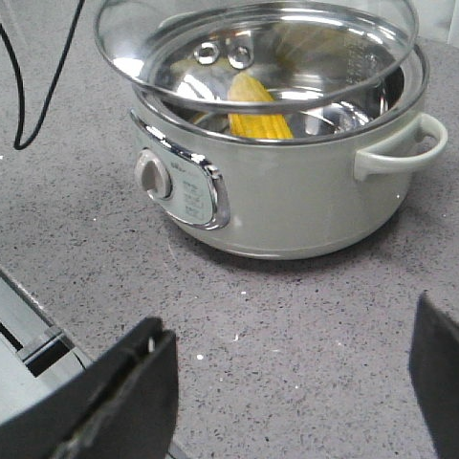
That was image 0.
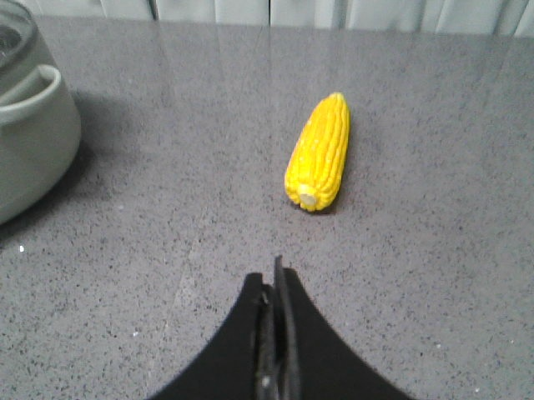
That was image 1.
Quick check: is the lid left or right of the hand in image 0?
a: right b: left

a

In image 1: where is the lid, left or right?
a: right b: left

b

